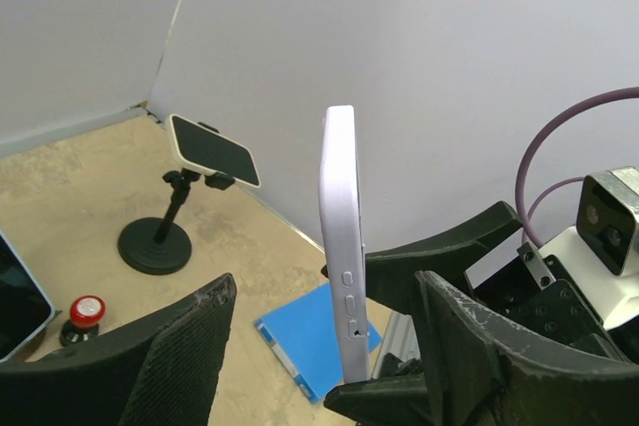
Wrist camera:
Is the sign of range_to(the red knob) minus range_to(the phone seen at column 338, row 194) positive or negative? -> Positive
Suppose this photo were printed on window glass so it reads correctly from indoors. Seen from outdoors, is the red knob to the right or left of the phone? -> Right
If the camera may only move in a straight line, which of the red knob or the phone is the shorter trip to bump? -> The phone
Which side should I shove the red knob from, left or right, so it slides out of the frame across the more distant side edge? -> Left
